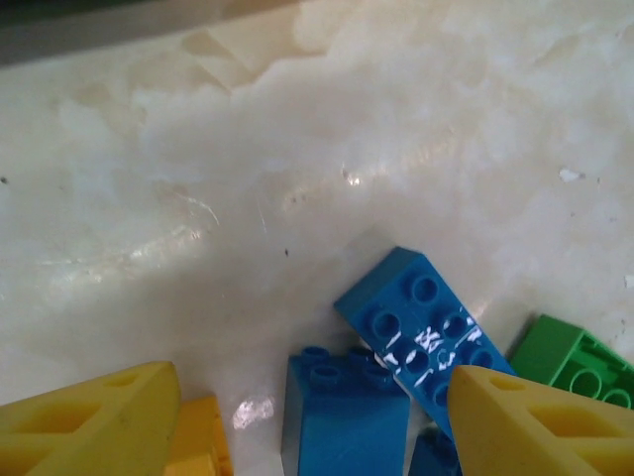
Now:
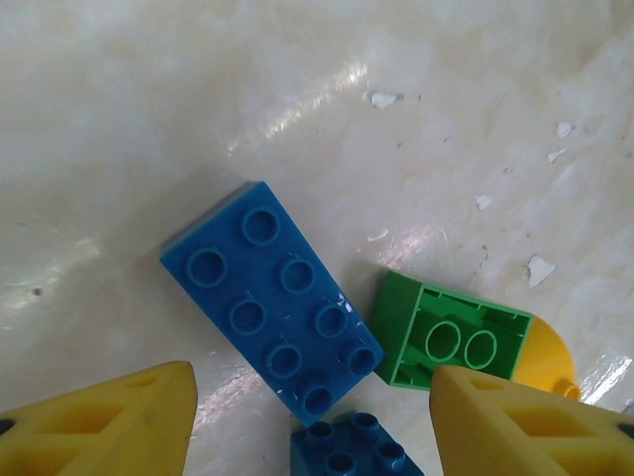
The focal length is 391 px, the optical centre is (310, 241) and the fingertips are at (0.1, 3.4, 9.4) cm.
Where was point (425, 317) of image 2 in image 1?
[573, 362]
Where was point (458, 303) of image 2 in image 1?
[599, 361]
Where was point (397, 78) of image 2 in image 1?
[584, 160]
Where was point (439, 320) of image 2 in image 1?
[588, 367]
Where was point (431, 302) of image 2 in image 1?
[576, 352]
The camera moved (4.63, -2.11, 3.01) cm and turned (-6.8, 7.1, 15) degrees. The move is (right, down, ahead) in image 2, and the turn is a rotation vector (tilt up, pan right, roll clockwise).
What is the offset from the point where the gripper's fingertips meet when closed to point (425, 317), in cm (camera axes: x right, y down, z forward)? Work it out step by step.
Match in image 1: (573, 362)
Lens distortion: small
With the camera's turn undone = (573, 362) rotated by (6.8, -7.1, -15) degrees = (518, 247)
Shift in x = 518 - 425 = 93 px
Pixels from centre = 518 - 310 = 208 px
Depth = (focal length · move right - pixels from centre · move ahead) / shift = (391 · 4.63 - 208 · 3.01) / 93 = (1810.33 - 626.08) / 93 = 1184.25 / 93 = 12.7 cm
Right of the camera = (x - centre x) · depth / focal length = (425 - 310) · 12.7 / 391 = 3.7 cm
Down from the camera = (y - centre y) · depth / focal length = (317 - 241) · 12.7 / 391 = 2.5 cm
Offset = (right, down, depth) - fingertips = (3.7, 2.5, 12.7) - (0.1, 3.4, 9.4) = (3.6, -0.9, 3.3) cm
Would the fingertips close on that exact spot? no
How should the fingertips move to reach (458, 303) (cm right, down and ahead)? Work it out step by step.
Match in image 1: (599, 361)
Lens distortion: small
With the camera's turn undone = (599, 361) rotated by (6.8, -7.1, -15) degrees = (539, 240)
Shift in x = 539 - 458 = 81 px
Pixels from centre = 539 - 310 = 229 px
Depth = (focal length · move right - pixels from centre · move ahead) / shift = (391 · 4.63 - 229 · 3.01) / 81 = (1810.33 - 689.29) / 81 = 1121.04 / 81 = 13.8 cm
Right of the camera = (x - centre x) · depth / focal length = (458 - 310) · 13.8 / 391 = 5.2 cm
Down from the camera = (y - centre y) · depth / focal length = (303 - 241) · 13.8 / 391 = 2.2 cm
Offset = (right, down, depth) - fingertips = (5.2, 2.2, 13.8) - (0.1, 3.4, 9.4) = (5.1, -1.2, 4.4) cm
Would the fingertips close on that exact spot? no
